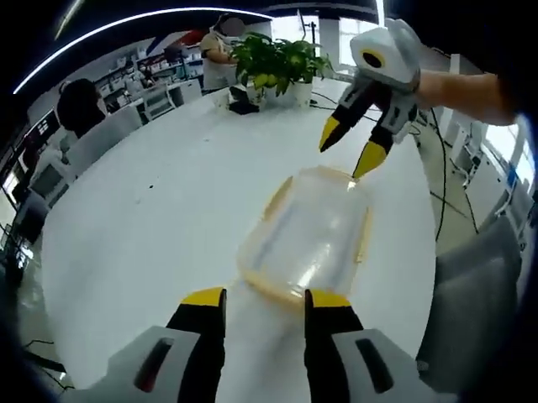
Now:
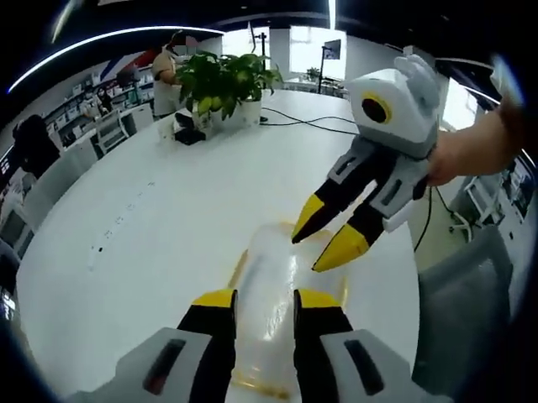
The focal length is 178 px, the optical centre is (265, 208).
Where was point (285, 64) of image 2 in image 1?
[335, 55]
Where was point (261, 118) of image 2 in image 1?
[311, 101]
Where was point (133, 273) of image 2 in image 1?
[180, 206]
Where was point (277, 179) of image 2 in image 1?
hidden
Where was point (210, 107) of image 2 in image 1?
[265, 83]
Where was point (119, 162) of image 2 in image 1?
[172, 124]
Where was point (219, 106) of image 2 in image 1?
[274, 83]
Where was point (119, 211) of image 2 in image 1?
[172, 160]
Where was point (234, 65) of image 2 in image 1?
[288, 49]
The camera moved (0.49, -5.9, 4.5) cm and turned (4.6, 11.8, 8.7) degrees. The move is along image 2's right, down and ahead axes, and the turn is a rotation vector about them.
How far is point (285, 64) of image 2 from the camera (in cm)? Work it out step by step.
Same point in image 1: (335, 55)
Lens distortion: too large to triangulate
Depth by eye ~ 403.8 cm
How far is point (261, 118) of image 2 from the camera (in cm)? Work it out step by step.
Same point in image 1: (311, 101)
Lens distortion: too large to triangulate
Depth by eye ~ 67.7 cm
